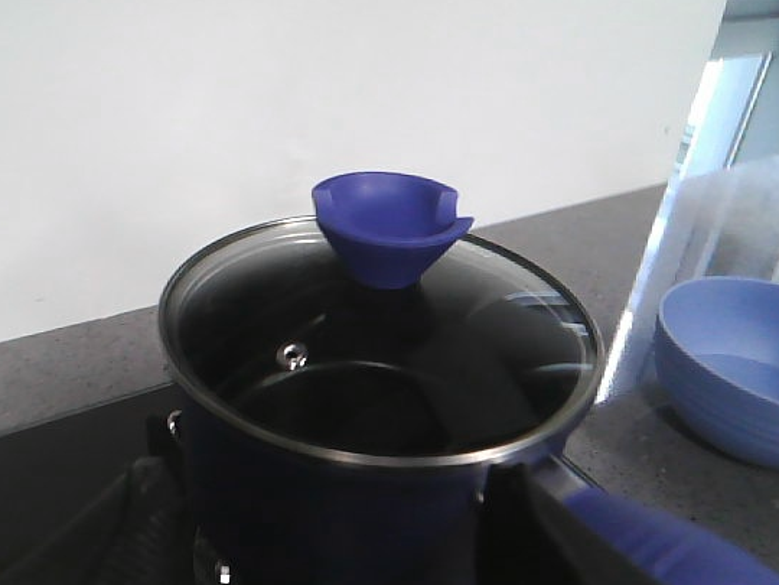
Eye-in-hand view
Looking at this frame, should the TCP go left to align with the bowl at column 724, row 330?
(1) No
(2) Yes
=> (1) No
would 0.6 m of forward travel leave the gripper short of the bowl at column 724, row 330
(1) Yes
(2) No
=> (2) No
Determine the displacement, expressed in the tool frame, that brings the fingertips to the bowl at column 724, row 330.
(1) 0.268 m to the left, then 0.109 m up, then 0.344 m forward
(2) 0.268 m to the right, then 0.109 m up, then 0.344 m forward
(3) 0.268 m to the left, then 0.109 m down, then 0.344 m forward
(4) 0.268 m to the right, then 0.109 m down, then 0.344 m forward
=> (4) 0.268 m to the right, then 0.109 m down, then 0.344 m forward
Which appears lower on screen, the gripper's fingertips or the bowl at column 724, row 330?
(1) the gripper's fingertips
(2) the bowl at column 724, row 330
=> (1) the gripper's fingertips
